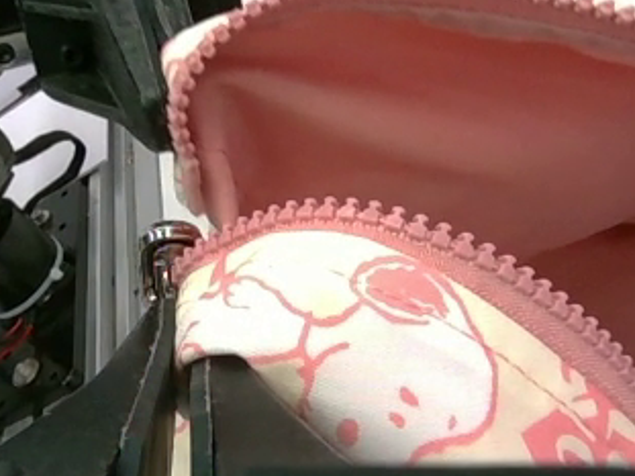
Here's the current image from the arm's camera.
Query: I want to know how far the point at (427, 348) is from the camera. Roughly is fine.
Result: 13 cm
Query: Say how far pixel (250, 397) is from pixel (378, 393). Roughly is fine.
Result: 3 cm
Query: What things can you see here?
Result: An open zippered pouch, black gripper fingers, a metal zipper pull, a cable and some dark equipment.
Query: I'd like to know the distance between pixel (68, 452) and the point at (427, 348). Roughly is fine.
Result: 7 cm
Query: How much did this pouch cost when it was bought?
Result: Can't tell from the photo.
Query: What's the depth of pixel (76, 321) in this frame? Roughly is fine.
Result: 48 cm
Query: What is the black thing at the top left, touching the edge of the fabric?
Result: A gripper finger.
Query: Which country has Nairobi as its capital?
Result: Kenya.
